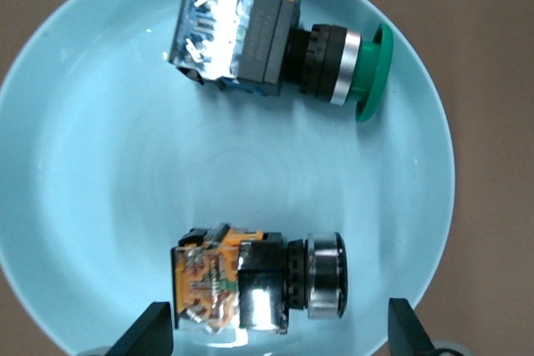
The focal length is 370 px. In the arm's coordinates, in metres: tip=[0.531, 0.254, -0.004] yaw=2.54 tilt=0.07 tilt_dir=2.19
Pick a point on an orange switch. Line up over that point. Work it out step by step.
Orange switch: pixel (255, 287)
Going straight down, the gripper lands at: (282, 307)
Error right in the image ≈ -0.010 m
Error up in the image ≈ 0.020 m
Image right, in the arm's axes = (cos(yaw), sin(yaw)) = (cos(2.54), sin(2.54)) = (-0.824, 0.566)
Image up, in the arm's axes = (-sin(yaw), cos(yaw)) = (-0.566, -0.824)
Move = error right · image right + error up · image up = -0.010 · (-0.824, 0.566) + 0.020 · (-0.566, -0.824) = (-0.003, -0.022) m
Goal = tip + move = (0.531, 0.254) + (-0.003, -0.022) = (0.528, 0.232) m
Length of the move = √((-0.003)² + (-0.022)²) = 0.022 m
Already lined up (within 0.02 m)? 0.022 ≥ 0.02, so no
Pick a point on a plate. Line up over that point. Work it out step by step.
Plate: pixel (86, 165)
Going straight down, the gripper lands at: (282, 307)
Error right in the image ≈ -0.083 m
Error up in the image ≈ 0.066 m
Image right, in the arm's axes = (cos(yaw), sin(yaw)) = (cos(2.54), sin(2.54)) = (-0.824, 0.566)
Image up, in the arm's axes = (-sin(yaw), cos(yaw)) = (-0.566, -0.824)
Move = error right · image right + error up · image up = -0.083 · (-0.824, 0.566) + 0.066 · (-0.566, -0.824) = (0.031, -0.101) m
Goal = tip + move = (0.531, 0.254) + (0.031, -0.101) = (0.562, 0.153) m
Length of the move = √(0.031² + (-0.101)²) = 0.106 m
Already lined up (within 0.02 m)? 0.106 ≥ 0.02, so no
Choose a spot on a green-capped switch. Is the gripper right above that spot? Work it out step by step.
Green-capped switch: pixel (275, 41)
Going straight down, the gripper lands at: (282, 307)
Error right in the image ≈ 0.000 m
Error up in the image ≈ 0.111 m
Image right, in the arm's axes = (cos(yaw), sin(yaw)) = (cos(2.54), sin(2.54)) = (-0.824, 0.566)
Image up, in the arm's axes = (-sin(yaw), cos(yaw)) = (-0.566, -0.824)
Move = error right · image right + error up · image up = 0.000 · (-0.824, 0.566) + 0.111 · (-0.566, -0.824) = (-0.063, -0.091) m
Goal = tip + move = (0.531, 0.254) + (-0.063, -0.091) = (0.468, 0.163) m
Length of the move = √((-0.063)² + (-0.091)²) = 0.111 m
Lined up (within 0.02 m)? 0.111 ≥ 0.02, so no
